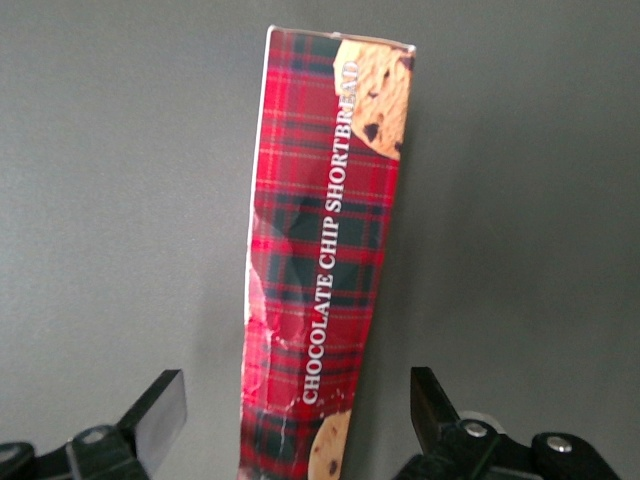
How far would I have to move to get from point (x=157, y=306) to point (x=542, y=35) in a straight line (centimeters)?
around 24 centimeters

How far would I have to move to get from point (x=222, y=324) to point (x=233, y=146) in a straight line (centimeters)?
around 9 centimeters

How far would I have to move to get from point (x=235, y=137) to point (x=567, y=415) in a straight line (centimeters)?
around 24 centimeters

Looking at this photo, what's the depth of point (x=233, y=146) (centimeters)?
around 19 centimeters

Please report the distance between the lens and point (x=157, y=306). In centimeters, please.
around 20 centimeters

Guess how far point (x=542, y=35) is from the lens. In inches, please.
around 8 inches

